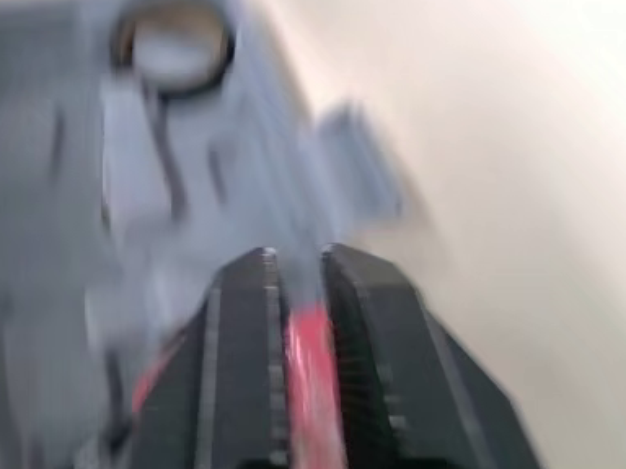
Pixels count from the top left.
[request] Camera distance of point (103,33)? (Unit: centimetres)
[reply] 21.8
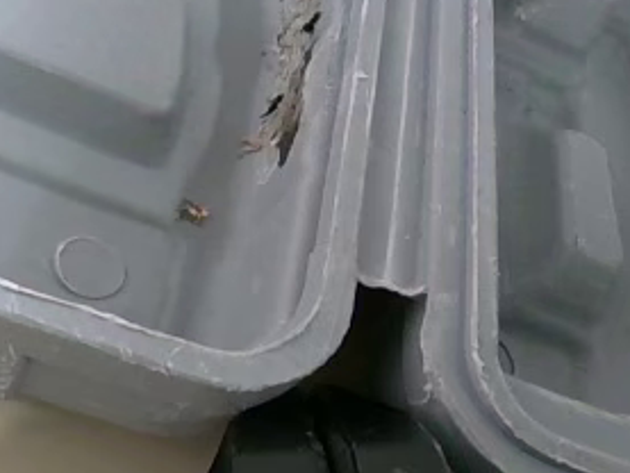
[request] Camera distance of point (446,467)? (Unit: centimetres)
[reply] 7.8
